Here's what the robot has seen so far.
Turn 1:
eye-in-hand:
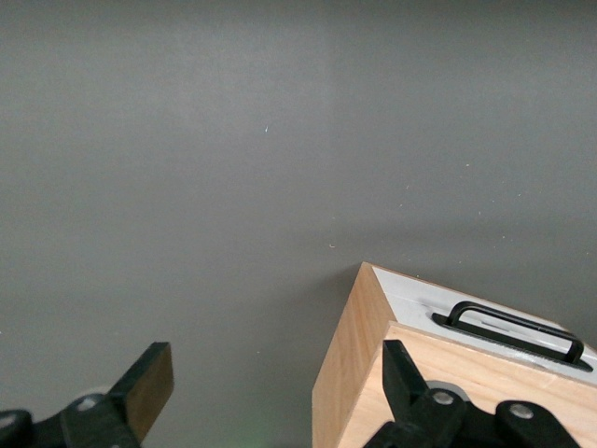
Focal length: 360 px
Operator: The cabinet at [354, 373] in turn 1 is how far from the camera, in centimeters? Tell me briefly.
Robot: 43.6 cm or so.
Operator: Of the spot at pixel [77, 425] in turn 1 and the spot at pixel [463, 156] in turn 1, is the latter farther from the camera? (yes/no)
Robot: Yes
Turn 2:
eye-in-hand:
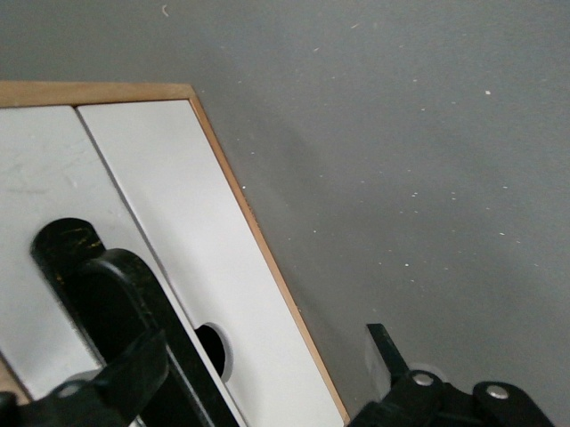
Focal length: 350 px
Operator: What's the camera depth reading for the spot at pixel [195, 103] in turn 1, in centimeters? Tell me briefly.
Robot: Approximately 52.9 cm.
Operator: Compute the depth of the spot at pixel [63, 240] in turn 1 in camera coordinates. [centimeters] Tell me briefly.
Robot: About 58.3 cm.
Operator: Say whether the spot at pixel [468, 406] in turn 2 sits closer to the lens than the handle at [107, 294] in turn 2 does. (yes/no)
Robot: Yes
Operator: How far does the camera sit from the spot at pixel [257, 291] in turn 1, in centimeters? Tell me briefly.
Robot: Somewhere near 59.6 cm.
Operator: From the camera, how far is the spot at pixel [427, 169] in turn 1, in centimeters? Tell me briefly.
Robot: It's about 54.5 cm away.
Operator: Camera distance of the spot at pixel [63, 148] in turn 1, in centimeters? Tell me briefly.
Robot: The camera is 54.8 cm from the spot at pixel [63, 148] in turn 1.
